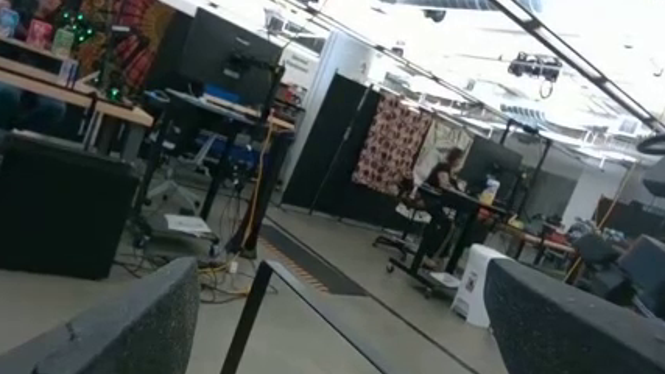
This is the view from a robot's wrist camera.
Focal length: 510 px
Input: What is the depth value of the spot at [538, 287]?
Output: 0.09 metres
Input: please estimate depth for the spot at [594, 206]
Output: 4.61 metres
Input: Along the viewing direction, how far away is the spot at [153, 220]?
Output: 3.03 metres
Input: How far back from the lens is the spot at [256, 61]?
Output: 2.62 metres
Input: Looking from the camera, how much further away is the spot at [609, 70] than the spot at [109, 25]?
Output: 2.30 metres
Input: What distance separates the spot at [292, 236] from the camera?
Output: 4.20 metres
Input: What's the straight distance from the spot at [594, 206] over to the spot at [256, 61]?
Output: 3.47 metres
